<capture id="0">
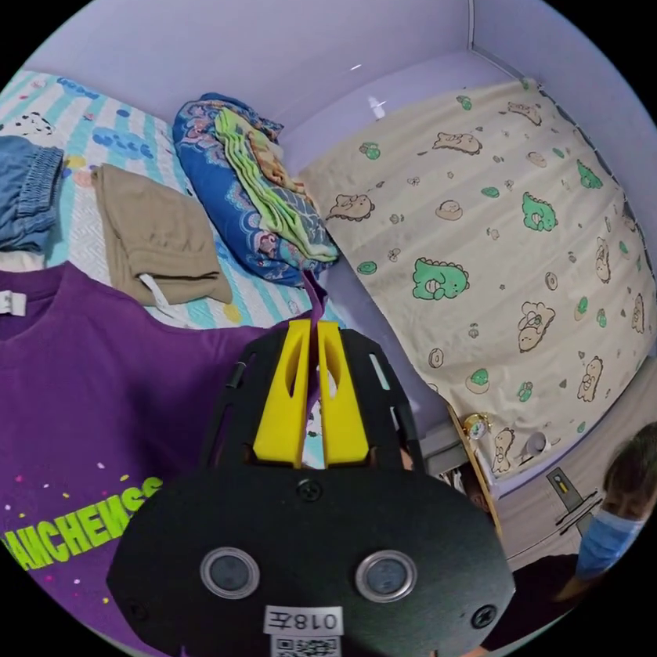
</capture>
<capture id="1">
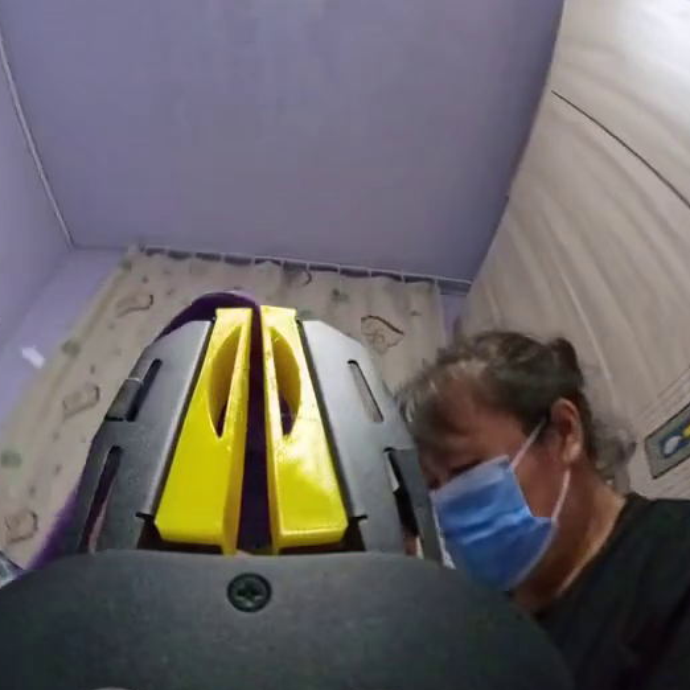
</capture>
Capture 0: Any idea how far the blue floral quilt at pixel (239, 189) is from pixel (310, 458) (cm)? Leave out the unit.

85.7

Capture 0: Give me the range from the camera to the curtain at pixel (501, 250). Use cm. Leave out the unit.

83.0

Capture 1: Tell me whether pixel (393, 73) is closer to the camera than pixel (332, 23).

no

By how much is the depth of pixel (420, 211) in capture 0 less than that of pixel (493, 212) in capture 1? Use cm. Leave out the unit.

130.8

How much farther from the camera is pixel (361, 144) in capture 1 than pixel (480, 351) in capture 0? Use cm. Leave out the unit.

98.1

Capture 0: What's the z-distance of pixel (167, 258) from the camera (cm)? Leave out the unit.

34.6

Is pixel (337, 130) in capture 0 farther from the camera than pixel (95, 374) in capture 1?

no

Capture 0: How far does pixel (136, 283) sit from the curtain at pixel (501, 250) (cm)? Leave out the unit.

131.8

